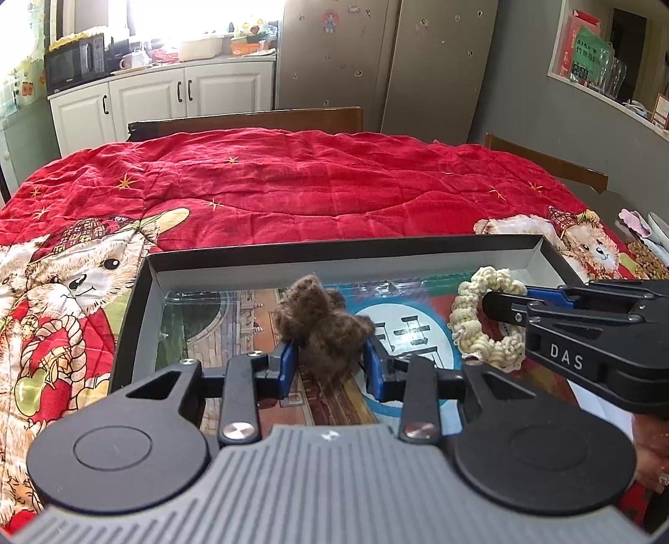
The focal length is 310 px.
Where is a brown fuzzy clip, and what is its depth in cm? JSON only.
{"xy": [312, 316], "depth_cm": 13.5}
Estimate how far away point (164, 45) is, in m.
1.26
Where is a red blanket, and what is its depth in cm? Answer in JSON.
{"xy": [77, 229], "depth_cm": 23.3}
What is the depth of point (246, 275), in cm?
19.1
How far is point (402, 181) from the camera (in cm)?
34.9
